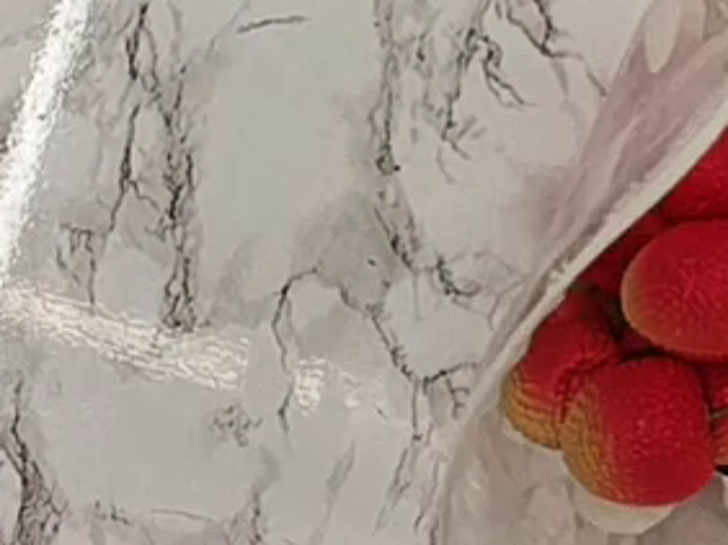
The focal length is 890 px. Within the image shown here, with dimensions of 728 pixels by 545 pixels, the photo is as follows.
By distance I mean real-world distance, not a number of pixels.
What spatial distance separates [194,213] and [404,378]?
9.7cm

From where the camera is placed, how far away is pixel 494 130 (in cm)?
33.5

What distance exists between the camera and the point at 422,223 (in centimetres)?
33.0

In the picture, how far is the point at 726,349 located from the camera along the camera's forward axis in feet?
0.670

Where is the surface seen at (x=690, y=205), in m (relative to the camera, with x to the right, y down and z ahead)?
(0.082, -0.016, 0.213)

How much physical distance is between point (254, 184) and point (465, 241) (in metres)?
0.081

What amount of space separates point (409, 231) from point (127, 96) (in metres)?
0.117

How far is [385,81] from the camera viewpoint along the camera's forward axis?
0.332m

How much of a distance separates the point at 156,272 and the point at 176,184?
0.033m

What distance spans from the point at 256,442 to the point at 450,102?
146 millimetres

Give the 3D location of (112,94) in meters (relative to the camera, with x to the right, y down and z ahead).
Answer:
(-0.095, -0.066, 0.321)

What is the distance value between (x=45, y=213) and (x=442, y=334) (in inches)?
6.05

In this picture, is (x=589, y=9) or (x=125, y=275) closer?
(x=125, y=275)

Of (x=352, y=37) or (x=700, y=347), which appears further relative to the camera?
(x=352, y=37)

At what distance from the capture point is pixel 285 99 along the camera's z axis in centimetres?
32.8

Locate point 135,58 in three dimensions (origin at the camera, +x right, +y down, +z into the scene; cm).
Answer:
(-8.7, -8.0, 32.3)

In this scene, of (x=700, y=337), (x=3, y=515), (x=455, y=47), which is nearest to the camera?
(x=700, y=337)

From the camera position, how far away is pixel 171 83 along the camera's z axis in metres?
0.324

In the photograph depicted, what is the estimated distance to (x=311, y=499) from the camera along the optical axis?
318mm

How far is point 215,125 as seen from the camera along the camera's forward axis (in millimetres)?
324

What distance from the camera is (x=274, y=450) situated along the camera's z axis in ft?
1.043

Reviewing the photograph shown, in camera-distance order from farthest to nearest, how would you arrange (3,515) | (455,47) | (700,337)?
(455,47)
(3,515)
(700,337)

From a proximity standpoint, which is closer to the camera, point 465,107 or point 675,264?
point 675,264
